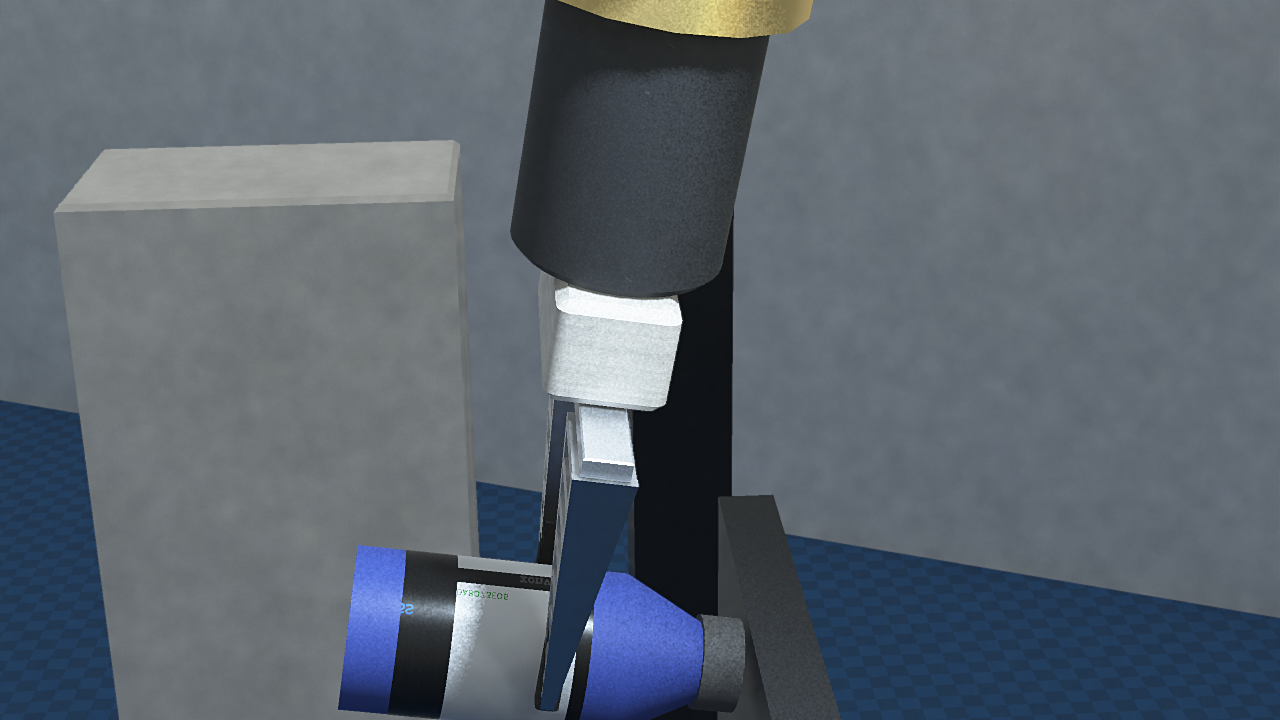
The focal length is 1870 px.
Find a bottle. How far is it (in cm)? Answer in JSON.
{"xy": [495, 639], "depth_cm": 56.1}
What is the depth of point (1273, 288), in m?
2.298
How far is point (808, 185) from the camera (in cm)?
248.9
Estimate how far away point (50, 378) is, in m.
3.135
